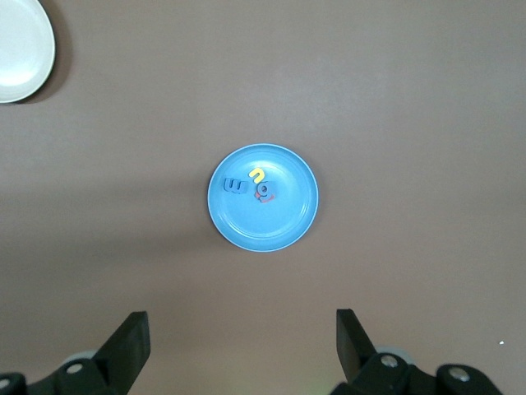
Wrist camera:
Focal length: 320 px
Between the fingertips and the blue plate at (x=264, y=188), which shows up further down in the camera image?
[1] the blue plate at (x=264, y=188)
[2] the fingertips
2
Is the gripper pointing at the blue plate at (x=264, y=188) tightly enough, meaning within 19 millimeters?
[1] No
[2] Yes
1
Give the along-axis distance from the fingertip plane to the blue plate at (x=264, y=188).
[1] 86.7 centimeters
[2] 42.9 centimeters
2
